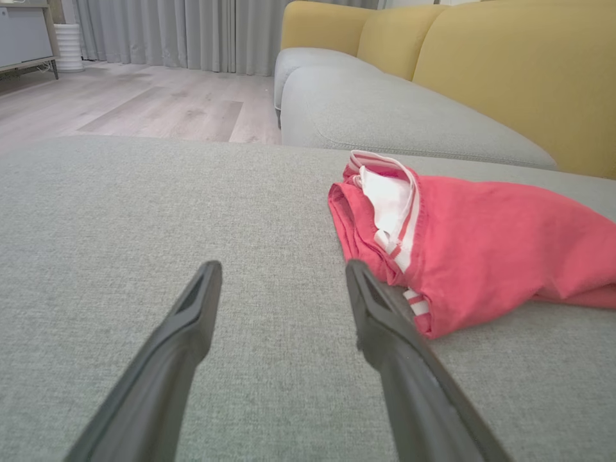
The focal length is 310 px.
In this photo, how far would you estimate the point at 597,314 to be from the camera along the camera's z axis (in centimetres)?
21.1

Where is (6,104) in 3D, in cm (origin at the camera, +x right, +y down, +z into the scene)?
(-170.6, -72.7, 160.8)

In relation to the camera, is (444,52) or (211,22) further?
(211,22)

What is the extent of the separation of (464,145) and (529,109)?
371 millimetres

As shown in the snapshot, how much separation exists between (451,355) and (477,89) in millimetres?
1166

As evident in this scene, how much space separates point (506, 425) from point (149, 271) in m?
0.207

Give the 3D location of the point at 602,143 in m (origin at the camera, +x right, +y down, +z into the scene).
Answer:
(0.611, -0.182, 0.681)

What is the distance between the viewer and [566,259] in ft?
0.710

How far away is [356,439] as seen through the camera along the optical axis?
0.434 ft

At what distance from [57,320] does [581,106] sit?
989mm

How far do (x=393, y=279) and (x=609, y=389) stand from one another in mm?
126

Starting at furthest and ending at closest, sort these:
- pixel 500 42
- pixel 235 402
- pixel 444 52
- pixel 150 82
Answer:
pixel 150 82 → pixel 444 52 → pixel 500 42 → pixel 235 402

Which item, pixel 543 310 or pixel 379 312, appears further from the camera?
pixel 543 310

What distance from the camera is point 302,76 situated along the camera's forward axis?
1245 mm

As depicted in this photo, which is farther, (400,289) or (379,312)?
(400,289)

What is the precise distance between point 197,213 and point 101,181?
0.373 ft

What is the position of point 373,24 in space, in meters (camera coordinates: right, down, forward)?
(0.444, -1.423, 2.225)

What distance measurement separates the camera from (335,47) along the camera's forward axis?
8.255 feet

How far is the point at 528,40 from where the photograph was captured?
35.16 inches

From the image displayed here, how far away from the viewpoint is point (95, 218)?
22.4 centimetres

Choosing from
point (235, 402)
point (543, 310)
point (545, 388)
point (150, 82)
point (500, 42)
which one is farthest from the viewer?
point (150, 82)

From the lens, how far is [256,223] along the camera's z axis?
24.1 centimetres

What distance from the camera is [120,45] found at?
3.090 m
